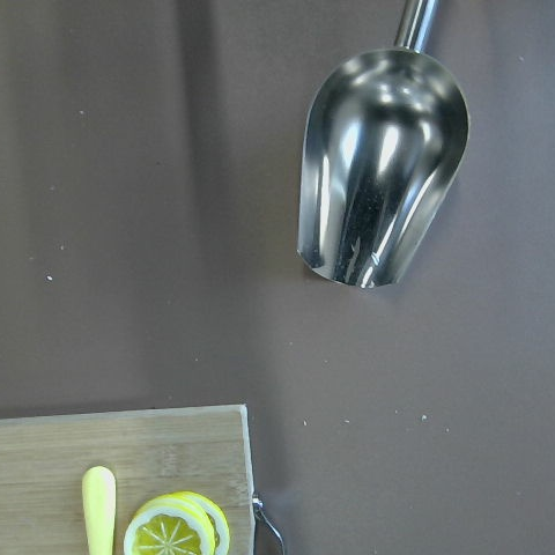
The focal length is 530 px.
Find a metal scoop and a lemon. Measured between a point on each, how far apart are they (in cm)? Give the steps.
Metal scoop: pixel (389, 118), depth ≈ 33.1 cm
Lemon: pixel (170, 525), depth ≈ 34.6 cm
Offset in the image plane ≈ 29.4 cm
Depth offset = 34.6 − 33.1 = 1.5 cm
Distance = √(offset in the image plane² + depth offset²) = √(29.4² + 1.5²) = 29.4 cm
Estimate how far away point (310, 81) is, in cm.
36.5
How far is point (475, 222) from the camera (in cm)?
35.6
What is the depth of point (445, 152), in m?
0.32
